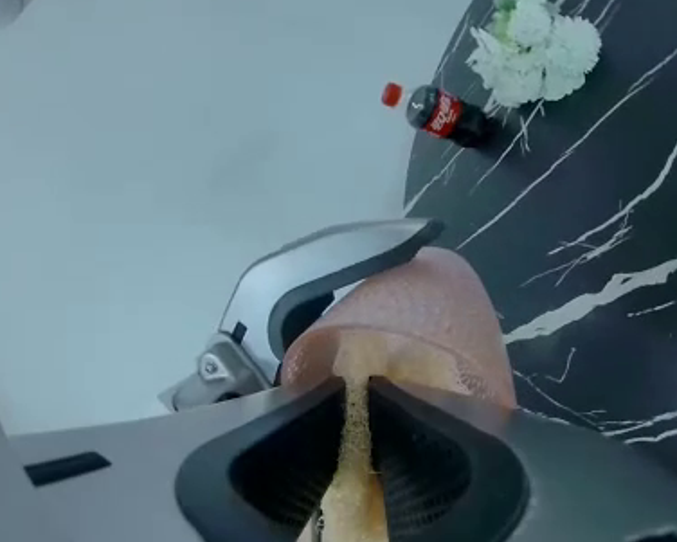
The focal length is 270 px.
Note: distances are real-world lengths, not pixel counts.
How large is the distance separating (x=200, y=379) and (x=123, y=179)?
78.6 centimetres

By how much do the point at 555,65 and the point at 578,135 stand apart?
7.6cm

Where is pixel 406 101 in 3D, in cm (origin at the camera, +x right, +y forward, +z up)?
(8.5, 30.2, 21.6)

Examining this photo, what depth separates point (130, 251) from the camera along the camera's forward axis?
2.325 ft

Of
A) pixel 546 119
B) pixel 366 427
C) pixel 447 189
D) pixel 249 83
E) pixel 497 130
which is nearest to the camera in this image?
pixel 366 427

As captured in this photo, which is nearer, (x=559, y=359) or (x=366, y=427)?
(x=366, y=427)

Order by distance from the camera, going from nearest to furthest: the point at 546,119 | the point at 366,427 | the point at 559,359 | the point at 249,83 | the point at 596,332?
the point at 366,427
the point at 596,332
the point at 559,359
the point at 546,119
the point at 249,83

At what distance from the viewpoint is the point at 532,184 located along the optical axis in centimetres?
25.5

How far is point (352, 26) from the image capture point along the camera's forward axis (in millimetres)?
551

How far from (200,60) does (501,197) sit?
751 millimetres

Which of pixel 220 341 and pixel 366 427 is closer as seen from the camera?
pixel 366 427

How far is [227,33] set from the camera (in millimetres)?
518

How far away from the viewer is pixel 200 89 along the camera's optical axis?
570 millimetres

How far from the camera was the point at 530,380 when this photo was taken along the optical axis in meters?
0.233

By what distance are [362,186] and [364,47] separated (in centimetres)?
38.6

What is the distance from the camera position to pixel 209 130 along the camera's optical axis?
2.031ft

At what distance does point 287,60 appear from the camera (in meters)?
0.574

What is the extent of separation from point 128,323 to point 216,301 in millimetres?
339

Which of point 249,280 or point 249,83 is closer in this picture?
point 249,280

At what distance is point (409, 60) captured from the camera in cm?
60.8

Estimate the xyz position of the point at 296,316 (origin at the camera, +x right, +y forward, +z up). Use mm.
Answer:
(-21, 132, -22)

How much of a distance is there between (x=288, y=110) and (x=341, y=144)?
16.6 centimetres

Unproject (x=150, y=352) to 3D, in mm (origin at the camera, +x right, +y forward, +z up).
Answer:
(-665, 858, -295)
